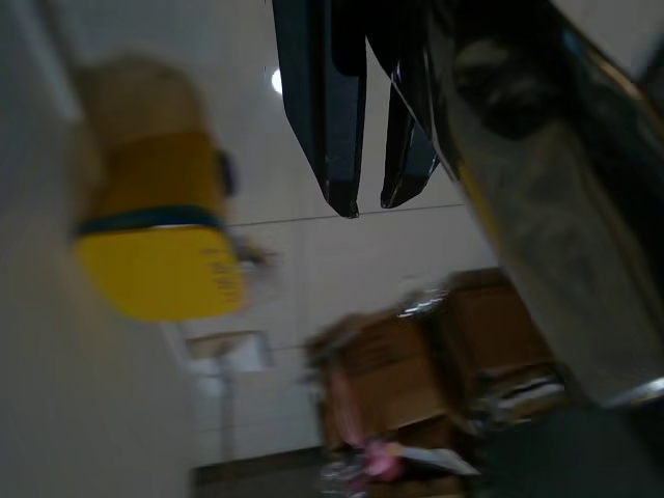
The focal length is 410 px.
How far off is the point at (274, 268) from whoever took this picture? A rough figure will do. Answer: Looks like 1014 millimeters.
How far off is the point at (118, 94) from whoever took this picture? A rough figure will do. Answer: Looks like 741 millimeters.
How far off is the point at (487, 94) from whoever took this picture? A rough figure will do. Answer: Looks like 74 millimeters.
